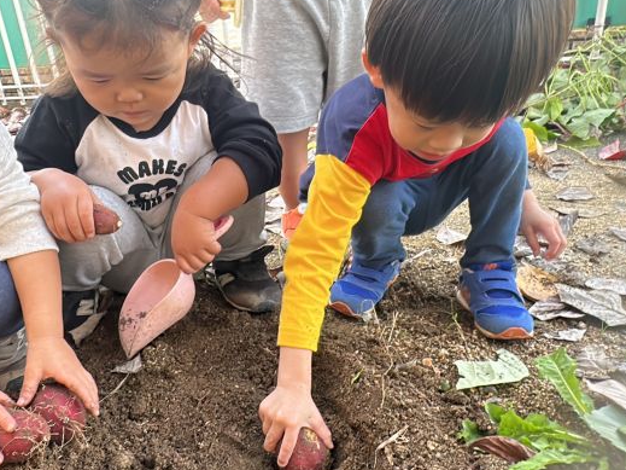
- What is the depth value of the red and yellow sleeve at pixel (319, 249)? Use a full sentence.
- From the lens, the red and yellow sleeve at pixel (319, 249) is about 72.7 cm away.
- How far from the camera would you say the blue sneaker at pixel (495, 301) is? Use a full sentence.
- The camera's distance to the blue sneaker at pixel (495, 301) comes out to 84.5 cm.
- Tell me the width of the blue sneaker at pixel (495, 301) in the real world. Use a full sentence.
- The real-world width of the blue sneaker at pixel (495, 301) is close to 6.0 cm.
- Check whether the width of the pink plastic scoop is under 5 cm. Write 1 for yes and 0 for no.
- 0
